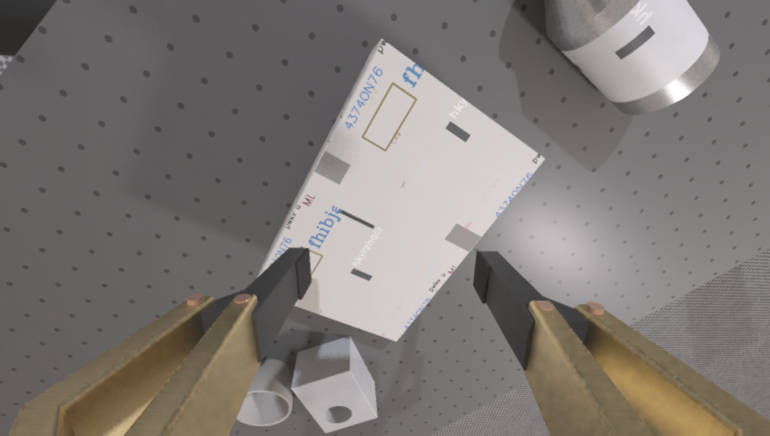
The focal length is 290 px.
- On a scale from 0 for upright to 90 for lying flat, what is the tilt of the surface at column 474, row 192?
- roughly 90 degrees
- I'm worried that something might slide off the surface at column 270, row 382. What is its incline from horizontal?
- roughly 81 degrees
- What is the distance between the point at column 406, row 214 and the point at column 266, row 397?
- roughly 10.6in
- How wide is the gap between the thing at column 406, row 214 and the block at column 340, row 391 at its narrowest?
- roughly 2.8in
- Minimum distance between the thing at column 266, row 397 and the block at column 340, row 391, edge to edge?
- roughly 0.3in
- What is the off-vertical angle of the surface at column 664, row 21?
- roughly 88 degrees
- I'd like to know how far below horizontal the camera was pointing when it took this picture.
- roughly 63 degrees
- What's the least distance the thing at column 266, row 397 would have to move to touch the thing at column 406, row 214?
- roughly 4.9in
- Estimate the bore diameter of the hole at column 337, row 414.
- roughly 1.1in
